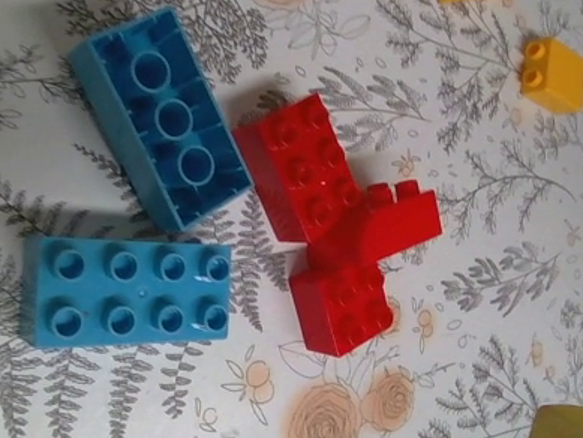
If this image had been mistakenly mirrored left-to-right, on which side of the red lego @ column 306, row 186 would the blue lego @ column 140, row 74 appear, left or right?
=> right
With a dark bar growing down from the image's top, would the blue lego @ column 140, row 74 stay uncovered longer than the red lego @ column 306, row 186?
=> no
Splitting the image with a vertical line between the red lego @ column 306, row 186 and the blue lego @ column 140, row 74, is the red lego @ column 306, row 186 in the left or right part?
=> right
